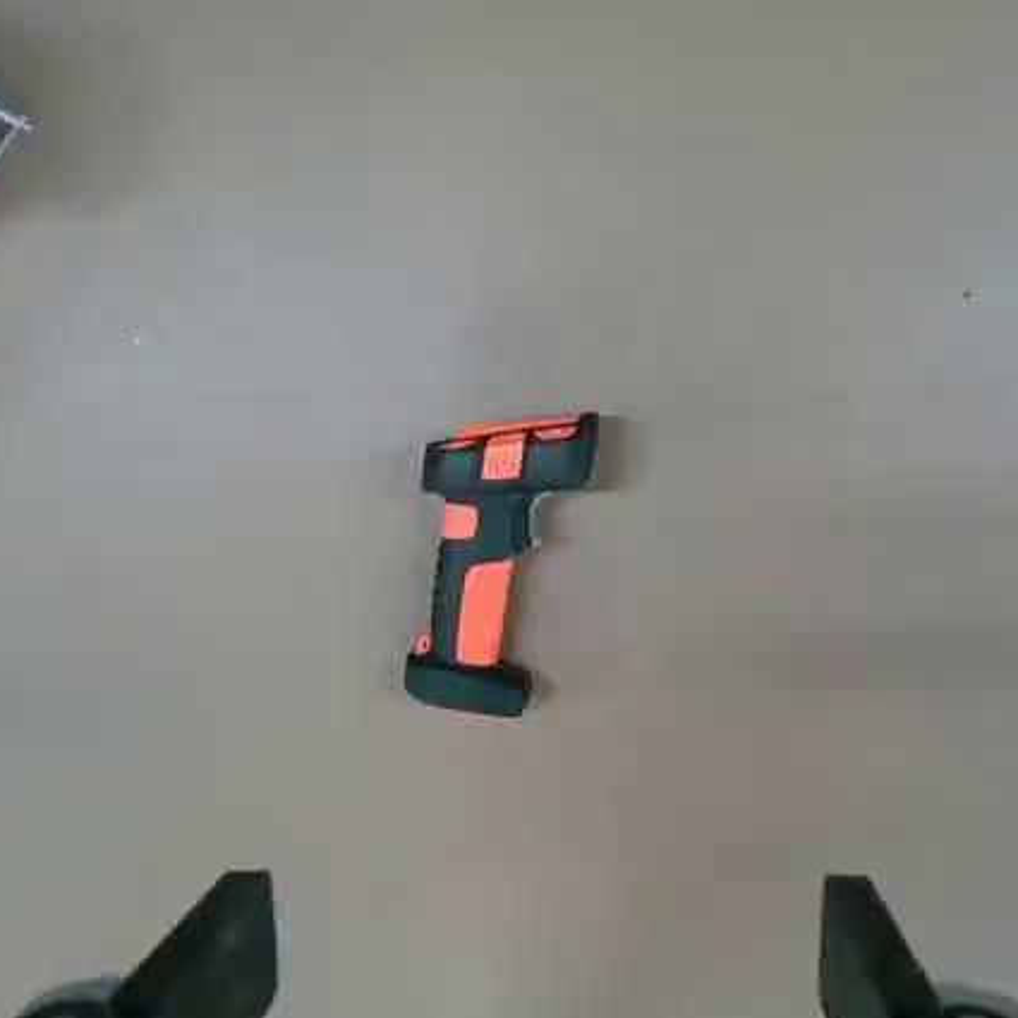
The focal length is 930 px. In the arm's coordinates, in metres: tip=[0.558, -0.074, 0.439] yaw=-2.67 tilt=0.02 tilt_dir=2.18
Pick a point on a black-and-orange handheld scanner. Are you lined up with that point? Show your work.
Black-and-orange handheld scanner: pixel (489, 559)
Where the gripper would land: (599, 565)
Error right in the picture ≈ -0.065 m
Error up in the picture ≈ 0.009 m
Picture right, in the arm's axes = (cos(yaw), sin(yaw)) = (cos(-2.67), sin(-2.67)) = (-0.891, -0.454)
Picture up, in the arm's axes = (-sin(yaw), cos(yaw)) = (0.454, -0.891)
Move = error right · picture right + error up · picture up = -0.065 · (-0.891, -0.454) + 0.009 · (0.454, -0.891) = (0.062, 0.021) m
Target = tip + move = (0.558, -0.074) + (0.062, 0.021) = (0.620, -0.053) m
Length of the move = √(0.062² + 0.021²) = 0.065 m
Lined up (within 0.02 m)? 0.065 ≥ 0.02, so no
